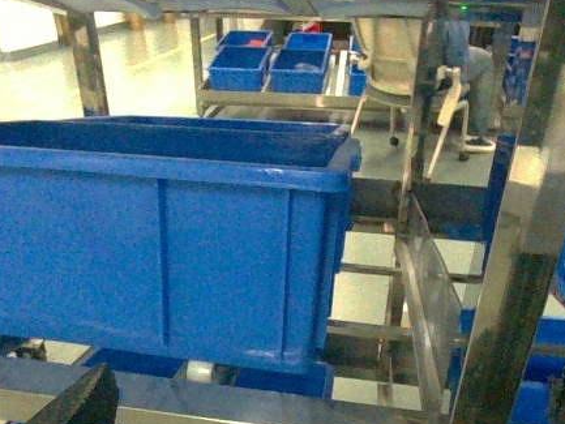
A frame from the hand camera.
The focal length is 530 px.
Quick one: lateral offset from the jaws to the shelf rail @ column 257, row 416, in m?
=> For the shelf rail @ column 257, row 416: 0.035 m to the left.
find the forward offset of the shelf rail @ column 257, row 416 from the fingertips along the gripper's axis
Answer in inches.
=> 8.3 in ahead.
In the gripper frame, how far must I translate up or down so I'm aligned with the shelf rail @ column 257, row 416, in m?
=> For the arm to point straight at the shelf rail @ column 257, row 416, its up/down shift in the gripper's own frame is 0.230 m down.
